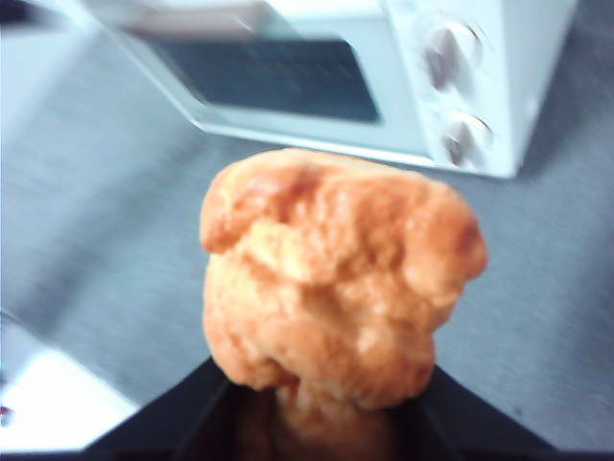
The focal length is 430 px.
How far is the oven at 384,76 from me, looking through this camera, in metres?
0.297m

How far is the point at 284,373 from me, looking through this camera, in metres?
0.075m

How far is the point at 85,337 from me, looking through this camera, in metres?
0.465m

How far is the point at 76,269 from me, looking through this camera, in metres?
0.524m

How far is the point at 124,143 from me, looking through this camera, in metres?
0.614m

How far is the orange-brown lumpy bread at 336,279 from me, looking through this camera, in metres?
0.072m

